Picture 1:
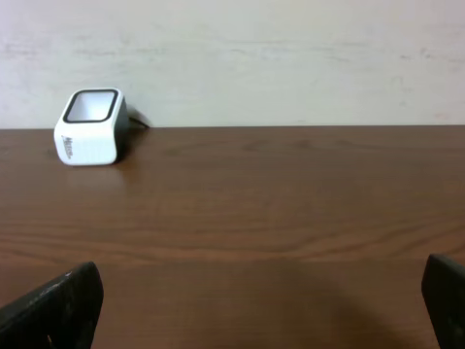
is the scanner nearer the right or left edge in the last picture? Left
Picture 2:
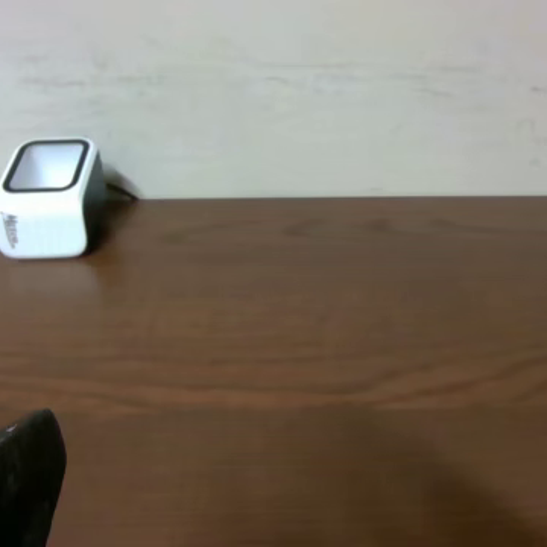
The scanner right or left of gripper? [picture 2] Left
